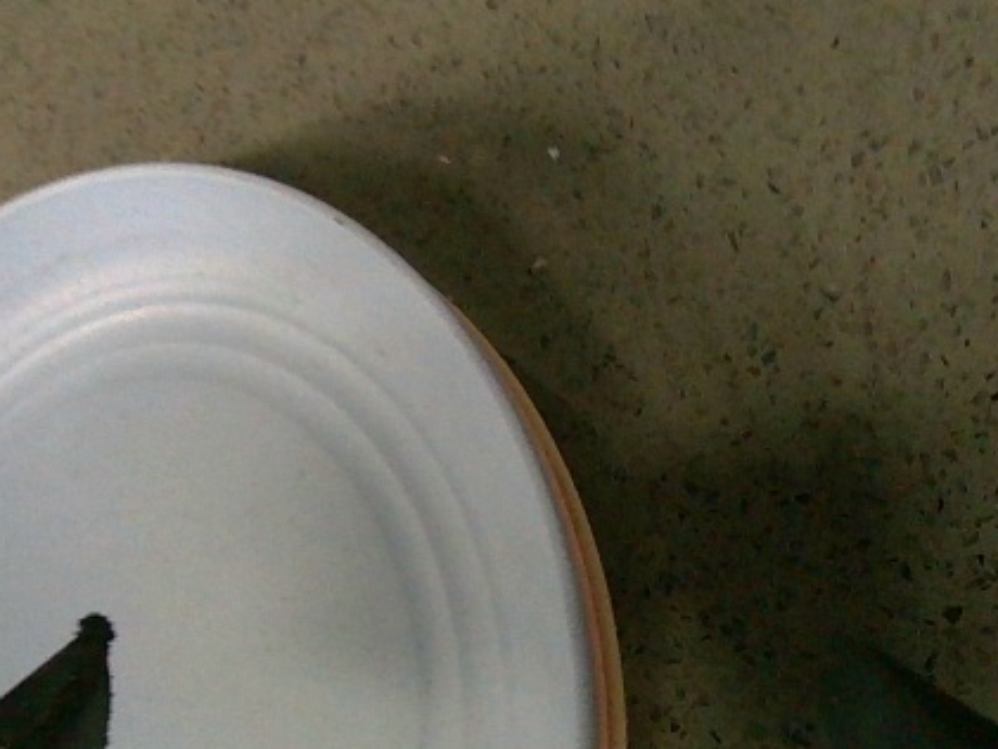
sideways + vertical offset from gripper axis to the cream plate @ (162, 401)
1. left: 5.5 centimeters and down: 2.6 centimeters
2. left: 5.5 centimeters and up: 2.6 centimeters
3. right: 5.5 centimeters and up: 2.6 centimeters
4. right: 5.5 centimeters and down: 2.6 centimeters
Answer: 1
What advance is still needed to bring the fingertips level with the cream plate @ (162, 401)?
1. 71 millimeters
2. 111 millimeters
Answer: 2
